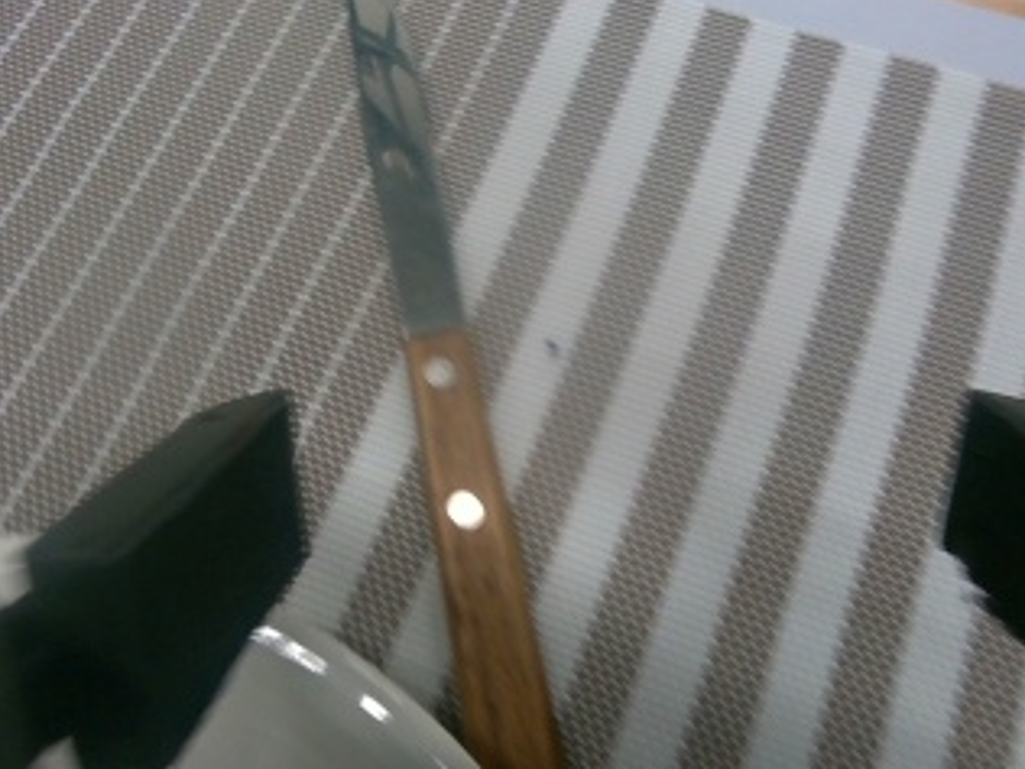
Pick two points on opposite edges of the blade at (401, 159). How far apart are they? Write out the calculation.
Physical size ≈ 1.4 cm
Edge pixels: (369, 165), (430, 154)
Size in the image = √((430 - 369)² + (165 - 154)²) = 62 px
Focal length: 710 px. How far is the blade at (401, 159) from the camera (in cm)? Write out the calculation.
Depth = focal length × physical size / size in the image = 710 × 1.4 / 62 = 16.0 cm
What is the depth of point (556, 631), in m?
0.137
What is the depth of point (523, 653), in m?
0.130
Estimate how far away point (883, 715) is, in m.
0.133
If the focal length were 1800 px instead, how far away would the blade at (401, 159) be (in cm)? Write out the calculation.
Depth = focal length × physical size / size in the image = 1800 × 1.4 / 62 = 40.6 cm
